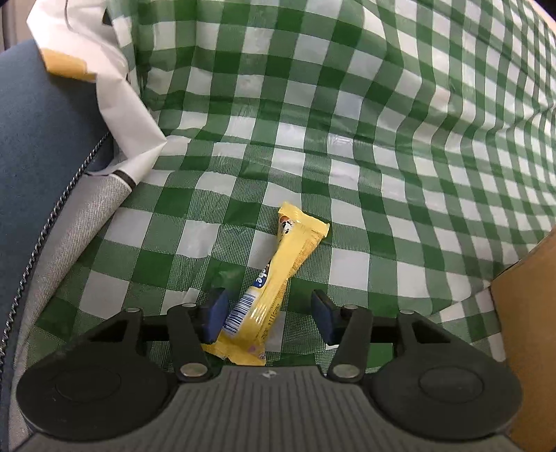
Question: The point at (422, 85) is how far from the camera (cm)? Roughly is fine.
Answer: 24 centimetres

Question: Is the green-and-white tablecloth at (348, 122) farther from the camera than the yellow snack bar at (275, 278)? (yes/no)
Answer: yes

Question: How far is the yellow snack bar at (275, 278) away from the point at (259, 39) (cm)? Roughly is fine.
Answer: 24 centimetres

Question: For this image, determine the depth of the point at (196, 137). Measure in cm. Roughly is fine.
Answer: 26 centimetres

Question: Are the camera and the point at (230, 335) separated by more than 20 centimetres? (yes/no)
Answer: no

